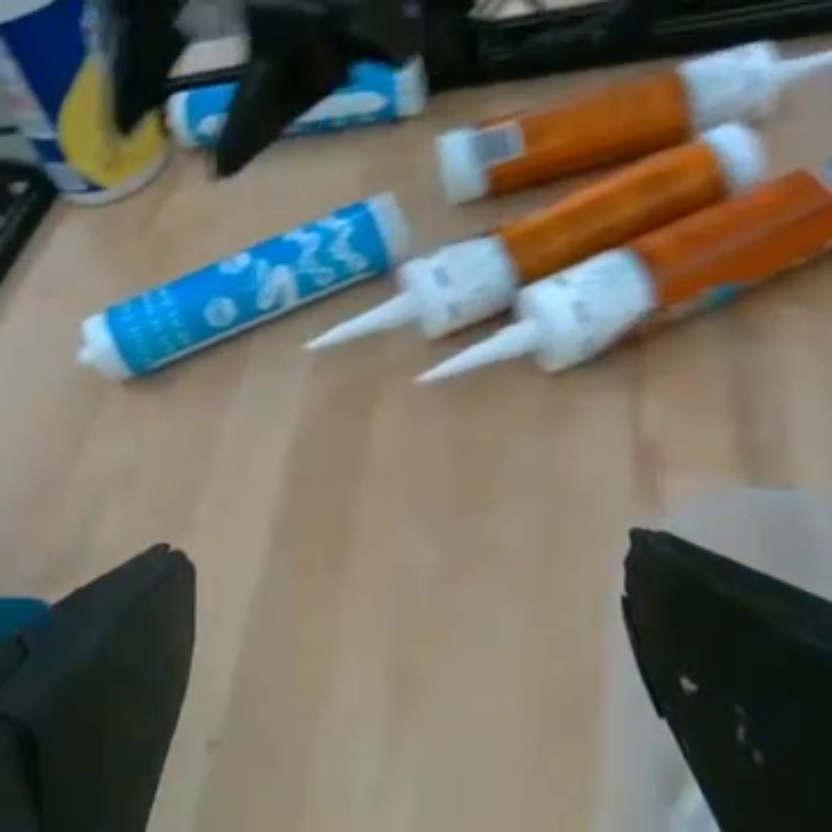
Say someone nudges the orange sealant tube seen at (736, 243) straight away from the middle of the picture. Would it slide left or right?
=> Right
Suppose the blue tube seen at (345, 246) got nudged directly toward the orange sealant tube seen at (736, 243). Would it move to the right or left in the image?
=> Right
